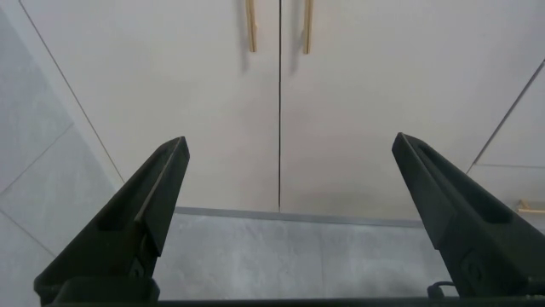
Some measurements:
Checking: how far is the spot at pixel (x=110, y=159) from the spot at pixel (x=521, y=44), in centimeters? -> 76.1
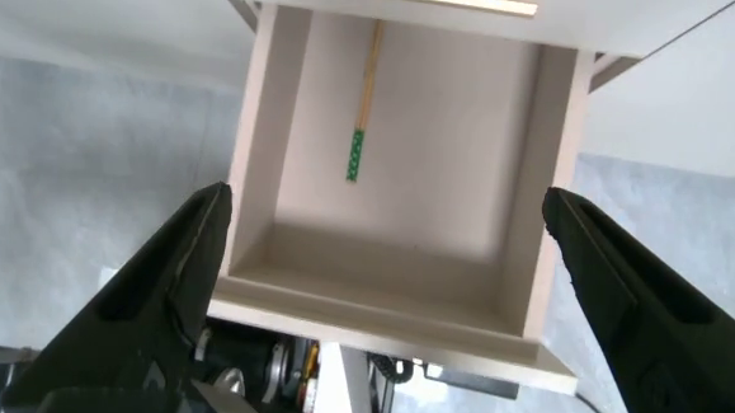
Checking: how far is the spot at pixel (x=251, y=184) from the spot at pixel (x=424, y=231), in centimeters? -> 23.7
